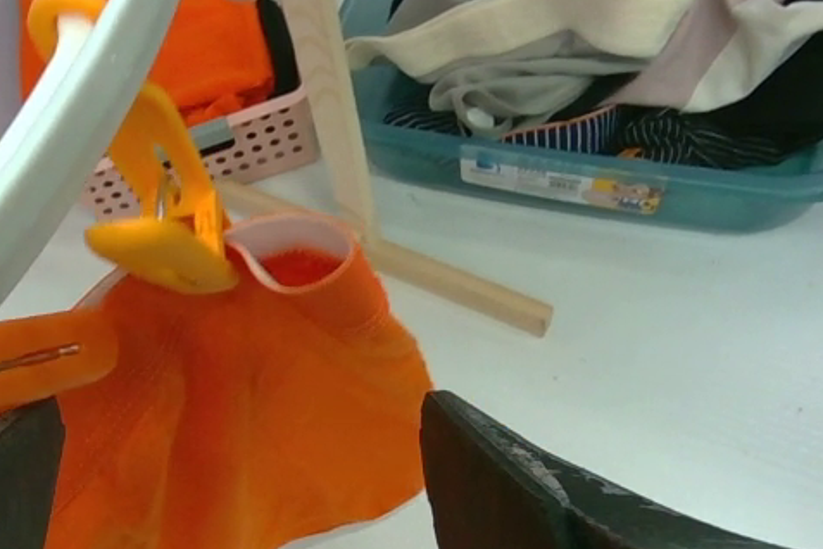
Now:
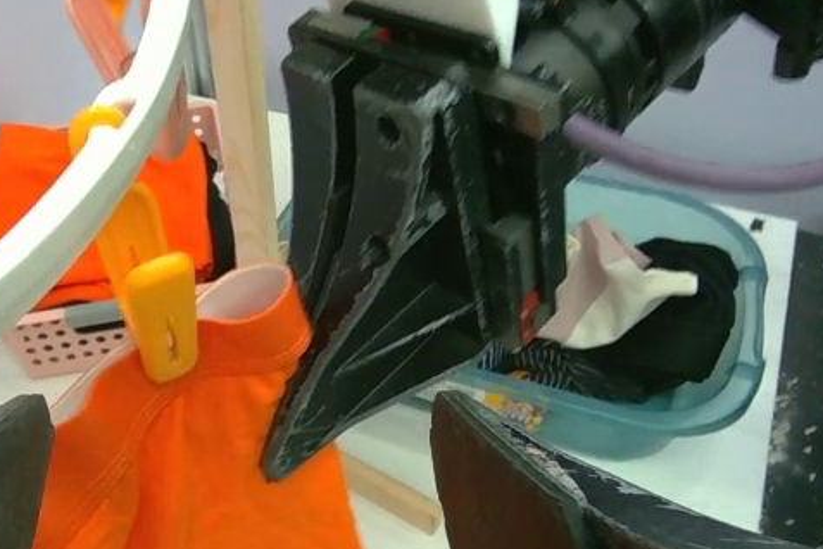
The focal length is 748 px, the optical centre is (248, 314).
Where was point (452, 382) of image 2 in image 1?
[554, 172]
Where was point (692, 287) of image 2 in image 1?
out of view
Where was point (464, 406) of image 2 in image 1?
on the gripper
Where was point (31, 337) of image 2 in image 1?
[98, 187]
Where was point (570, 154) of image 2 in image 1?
out of view
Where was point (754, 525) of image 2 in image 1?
out of view
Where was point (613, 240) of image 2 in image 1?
out of view
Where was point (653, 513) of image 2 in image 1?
on the gripper
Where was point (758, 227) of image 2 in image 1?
out of view
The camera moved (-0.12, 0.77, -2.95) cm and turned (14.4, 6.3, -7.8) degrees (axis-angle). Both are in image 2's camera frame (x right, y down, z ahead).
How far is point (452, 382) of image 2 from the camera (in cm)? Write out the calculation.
Same point in image 1: (554, 172)
Lens distortion: small
Without the rotation = (554, 172) rotated by (-14.4, -6.3, 7.8) degrees = (462, 398)
Shift in y = 398 - 382 = 16 px
Pixels from centre = 398 - 314 = 84 px
Depth = (focal length × move down - pixels from centre × move ahead) / shift = (748 × 0.77 - 84 × (-2.95)) / 16 = (575.96 - (-247.8)) / 16 = 823.76 / 16 = 51.5 cm
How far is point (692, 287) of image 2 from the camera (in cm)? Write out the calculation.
Same point in image 1: out of view, so can't triangulate
Estimated depth ≈ 51.4 cm
